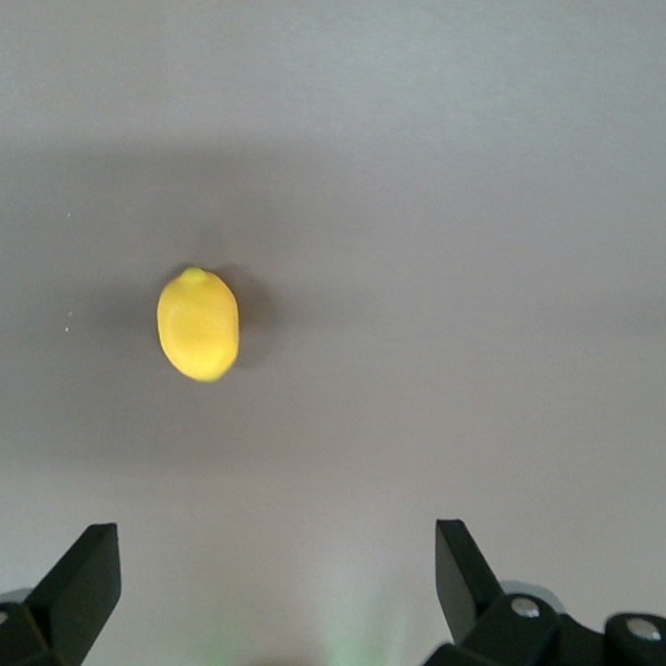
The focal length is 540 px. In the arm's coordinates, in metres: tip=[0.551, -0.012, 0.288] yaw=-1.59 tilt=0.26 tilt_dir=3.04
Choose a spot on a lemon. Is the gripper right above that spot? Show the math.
Lemon: pixel (196, 304)
Spot straight below the gripper: (303, 275)
Error right in the picture ≈ -0.078 m
Error up in the picture ≈ -0.008 m
Picture right, in the arm's axes = (cos(yaw), sin(yaw)) = (cos(-1.59), sin(-1.59)) = (-0.019, -1.000)
Picture up, in the arm's axes = (-sin(yaw), cos(yaw)) = (1.000, -0.019)
Move = error right * picture right + error up * picture up = -0.078 * (-0.019, -1.000) + (-0.008) * (1.000, -0.019) = (-0.007, 0.078) m
Goal = tip + move = (0.551, -0.012) + (-0.007, 0.078) = (0.544, 0.066) m
Distance to move = sqrt((-0.007)^2 + 0.078^2) = 0.078 m
Lined up (within 0.02 m)? 0.078 >= 0.02, so no
